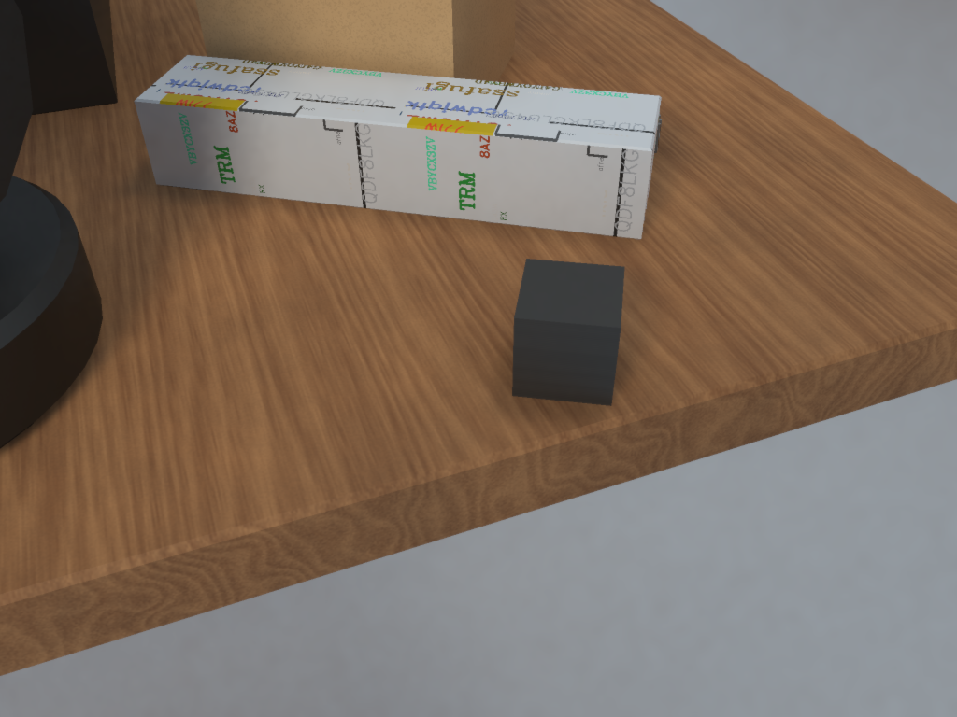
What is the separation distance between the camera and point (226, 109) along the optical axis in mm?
337

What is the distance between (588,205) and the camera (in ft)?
1.079

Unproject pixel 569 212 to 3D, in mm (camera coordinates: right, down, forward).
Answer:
(33, -53, 332)

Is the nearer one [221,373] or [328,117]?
[221,373]

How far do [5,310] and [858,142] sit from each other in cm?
33.3

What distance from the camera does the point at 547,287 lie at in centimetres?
26.3

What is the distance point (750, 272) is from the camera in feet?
1.044

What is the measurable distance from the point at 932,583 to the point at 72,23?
1340 millimetres

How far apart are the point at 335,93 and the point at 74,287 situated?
0.127 metres

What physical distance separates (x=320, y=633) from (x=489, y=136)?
1.085 m

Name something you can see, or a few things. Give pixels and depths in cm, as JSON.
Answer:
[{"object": "block", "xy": [567, 331], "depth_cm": 25.2}]

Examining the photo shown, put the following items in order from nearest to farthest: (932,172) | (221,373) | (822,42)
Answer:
1. (221,373)
2. (932,172)
3. (822,42)

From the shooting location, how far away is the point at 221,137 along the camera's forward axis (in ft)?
1.131

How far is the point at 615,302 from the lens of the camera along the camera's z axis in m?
0.257

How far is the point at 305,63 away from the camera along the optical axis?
1.221 feet

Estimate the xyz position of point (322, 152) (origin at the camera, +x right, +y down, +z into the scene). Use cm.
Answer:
(-5.8, -7.6, 33.9)

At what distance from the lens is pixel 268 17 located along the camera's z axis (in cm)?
36.3

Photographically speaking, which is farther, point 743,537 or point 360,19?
point 743,537
